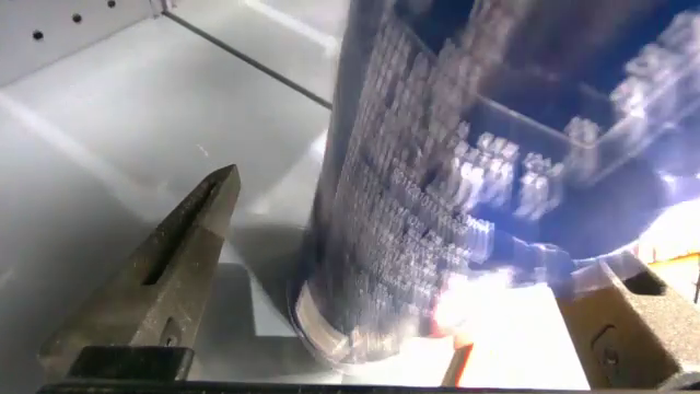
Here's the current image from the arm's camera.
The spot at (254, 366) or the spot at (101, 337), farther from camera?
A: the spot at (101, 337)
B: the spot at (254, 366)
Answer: B: the spot at (254, 366)
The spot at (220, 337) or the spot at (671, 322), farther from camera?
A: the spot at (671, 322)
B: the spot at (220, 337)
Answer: B: the spot at (220, 337)
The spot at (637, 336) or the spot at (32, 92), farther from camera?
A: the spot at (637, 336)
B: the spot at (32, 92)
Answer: B: the spot at (32, 92)
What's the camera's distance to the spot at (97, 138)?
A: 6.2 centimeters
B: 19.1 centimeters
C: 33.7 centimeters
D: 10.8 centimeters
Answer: B: 19.1 centimeters
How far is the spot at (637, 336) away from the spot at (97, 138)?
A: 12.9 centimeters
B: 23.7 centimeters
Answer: B: 23.7 centimeters
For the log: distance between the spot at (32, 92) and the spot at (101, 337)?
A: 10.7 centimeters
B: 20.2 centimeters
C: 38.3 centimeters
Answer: B: 20.2 centimeters
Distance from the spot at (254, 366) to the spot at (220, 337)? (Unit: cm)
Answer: 1.9 centimeters
